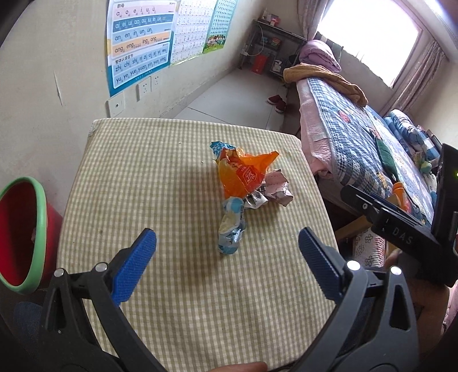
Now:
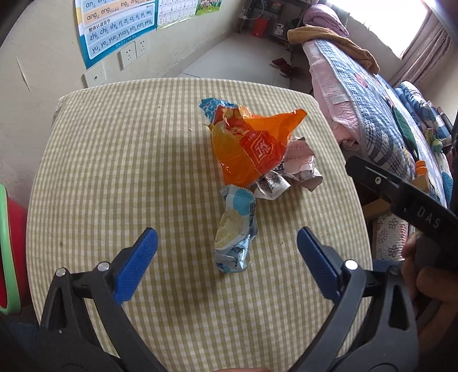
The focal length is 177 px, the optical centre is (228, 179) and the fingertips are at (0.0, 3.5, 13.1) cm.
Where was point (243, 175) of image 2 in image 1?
[237, 193]
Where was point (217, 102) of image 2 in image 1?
[222, 144]
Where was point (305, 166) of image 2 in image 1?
[280, 188]
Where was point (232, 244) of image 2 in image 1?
[229, 231]
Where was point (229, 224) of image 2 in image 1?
[228, 220]
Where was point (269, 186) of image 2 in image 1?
[253, 200]
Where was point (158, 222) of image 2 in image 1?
[180, 220]
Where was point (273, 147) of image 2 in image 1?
[256, 175]
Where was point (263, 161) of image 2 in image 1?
[250, 184]
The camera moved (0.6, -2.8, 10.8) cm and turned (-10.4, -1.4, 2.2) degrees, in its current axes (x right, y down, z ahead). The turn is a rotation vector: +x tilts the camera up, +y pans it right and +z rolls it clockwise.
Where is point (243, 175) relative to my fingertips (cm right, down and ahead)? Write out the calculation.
In image 1: (237, 193)
Lens distortion: small
Corrected for the turn = (237, 193) rotated by (10.4, 1.4, -2.2) degrees = (241, 160)
Parallax in y = 160 − 175 = -15 px
Pixels from centre = 160 − 179 = -19 px
Depth = (focal length × move down − pixels from centre × move ahead) / parallax = (177 × (-2.8) − (-19) × 10.8) / (-15) = (-495.6 − (-205.2)) / (-15) = -290.4 / (-15) = 19.4 cm
Right of the camera = (x − centre x) × depth / focal length = (243 − 228) × 19.4 / 177 = 1.6 cm
Down from the camera = (y − centre y) × depth / focal length = (175 − 179) × 19.4 / 177 = -0.4 cm
From the fingertips = (right, down, depth) − fingertips = (1.6, -0.4, 19.4) − (0.0, 3.5, 13.1) = (1.6, -3.9, 6.3) cm
If I closed now, would that point be between the fingertips? no
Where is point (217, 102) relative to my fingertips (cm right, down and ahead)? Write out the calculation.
In image 1: (222, 144)
Lens distortion: small
Corrected for the turn = (222, 144) rotated by (10.4, 1.4, -2.2) degrees = (224, 109)
Parallax in x = 224 − 217 = 7 px, too small to triangulate
Depth ≈ 19.9 cm
Right of the camera ≈ -1.3 cm
Down from the camera ≈ -9.4 cm
From the fingertips = (right, down, depth) − fingertips = (-1.3, -9.4, 19.9) − (0.0, 3.5, 13.1) = (-1.3, -12.9, 6.8) cm
If I closed now, would that point be between the fingertips? no
